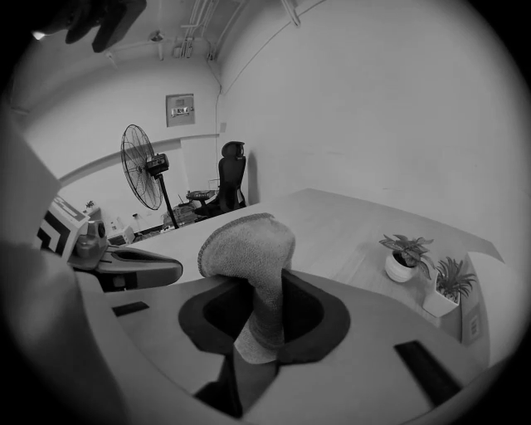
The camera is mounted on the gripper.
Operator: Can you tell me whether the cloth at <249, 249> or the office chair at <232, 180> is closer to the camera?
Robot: the cloth
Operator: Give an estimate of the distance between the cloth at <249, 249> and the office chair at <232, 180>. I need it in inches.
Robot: 54.2 inches
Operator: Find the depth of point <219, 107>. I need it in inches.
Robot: 70.9 inches
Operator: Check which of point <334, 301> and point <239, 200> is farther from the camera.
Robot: point <239, 200>
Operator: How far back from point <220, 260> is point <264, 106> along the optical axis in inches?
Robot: 37.0 inches
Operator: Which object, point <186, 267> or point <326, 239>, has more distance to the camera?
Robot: point <326, 239>
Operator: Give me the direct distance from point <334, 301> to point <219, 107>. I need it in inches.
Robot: 105.2 inches
